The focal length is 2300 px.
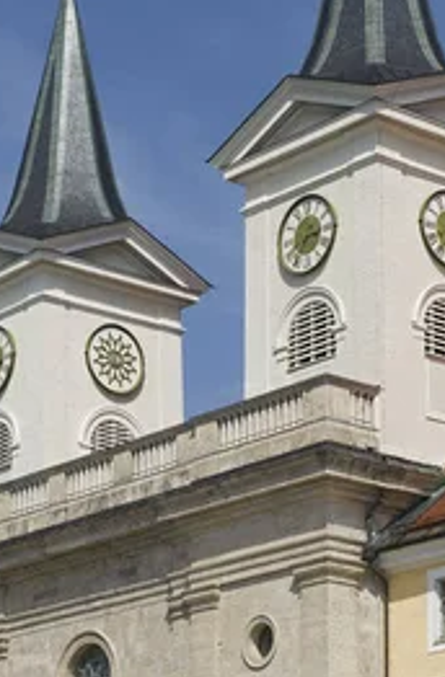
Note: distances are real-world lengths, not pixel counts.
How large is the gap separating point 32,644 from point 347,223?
12.1 metres

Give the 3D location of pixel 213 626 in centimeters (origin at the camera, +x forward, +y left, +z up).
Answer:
(4666, 18, -588)

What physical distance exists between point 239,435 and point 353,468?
138 inches

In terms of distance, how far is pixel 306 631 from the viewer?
4456cm

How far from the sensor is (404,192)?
49.3m

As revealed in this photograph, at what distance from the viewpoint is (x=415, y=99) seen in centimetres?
4941

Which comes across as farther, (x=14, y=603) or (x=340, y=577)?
(x=14, y=603)

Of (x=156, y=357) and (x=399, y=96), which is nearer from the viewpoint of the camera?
(x=399, y=96)

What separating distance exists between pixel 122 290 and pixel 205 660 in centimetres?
1412

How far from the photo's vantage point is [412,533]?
4443cm

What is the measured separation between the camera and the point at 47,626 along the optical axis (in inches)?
2028

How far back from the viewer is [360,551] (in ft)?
147

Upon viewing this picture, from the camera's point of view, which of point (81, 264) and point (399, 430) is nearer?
point (399, 430)

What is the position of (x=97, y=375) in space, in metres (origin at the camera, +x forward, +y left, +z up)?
(57.38, 3.14, -0.94)

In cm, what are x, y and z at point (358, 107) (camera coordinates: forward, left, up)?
(4892, -288, 491)

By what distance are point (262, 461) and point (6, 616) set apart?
1027 centimetres

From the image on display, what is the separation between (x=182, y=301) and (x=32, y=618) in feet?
35.8

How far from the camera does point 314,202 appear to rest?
50379mm

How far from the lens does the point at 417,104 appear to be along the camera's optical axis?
4953cm

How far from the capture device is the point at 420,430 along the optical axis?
47439mm

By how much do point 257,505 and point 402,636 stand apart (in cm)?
399
